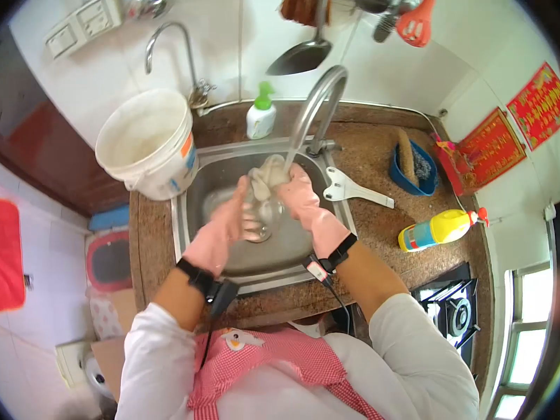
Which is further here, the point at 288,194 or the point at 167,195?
the point at 167,195

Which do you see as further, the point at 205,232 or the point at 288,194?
the point at 288,194

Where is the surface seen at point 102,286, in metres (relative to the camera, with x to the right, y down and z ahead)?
(-1.174, 0.496, 0.986)

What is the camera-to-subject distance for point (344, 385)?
0.162 metres

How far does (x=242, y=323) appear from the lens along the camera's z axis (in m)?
0.423

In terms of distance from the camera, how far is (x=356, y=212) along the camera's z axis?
0.554 m

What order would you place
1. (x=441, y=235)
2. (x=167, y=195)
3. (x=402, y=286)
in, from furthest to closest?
(x=167, y=195) > (x=441, y=235) > (x=402, y=286)

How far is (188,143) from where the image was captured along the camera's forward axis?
408mm

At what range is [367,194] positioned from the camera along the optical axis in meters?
0.566

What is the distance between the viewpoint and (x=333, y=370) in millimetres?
189

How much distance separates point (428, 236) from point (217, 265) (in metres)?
0.474

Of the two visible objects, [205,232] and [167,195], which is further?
[167,195]

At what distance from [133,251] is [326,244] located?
0.451 m

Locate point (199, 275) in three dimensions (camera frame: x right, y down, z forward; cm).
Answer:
(-12.7, 10.3, 30.9)

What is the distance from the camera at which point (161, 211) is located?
47.8 cm

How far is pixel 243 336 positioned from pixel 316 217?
0.225 metres

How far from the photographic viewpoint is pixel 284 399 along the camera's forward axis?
141 mm

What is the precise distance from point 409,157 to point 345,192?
9.57 inches

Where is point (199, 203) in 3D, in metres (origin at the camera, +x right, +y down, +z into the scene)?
(-0.246, -0.020, 0.620)

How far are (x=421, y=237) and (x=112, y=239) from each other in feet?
5.415

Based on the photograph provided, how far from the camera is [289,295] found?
1.522 ft

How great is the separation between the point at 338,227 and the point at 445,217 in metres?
0.272

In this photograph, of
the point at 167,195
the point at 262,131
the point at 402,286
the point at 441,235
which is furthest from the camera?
the point at 262,131
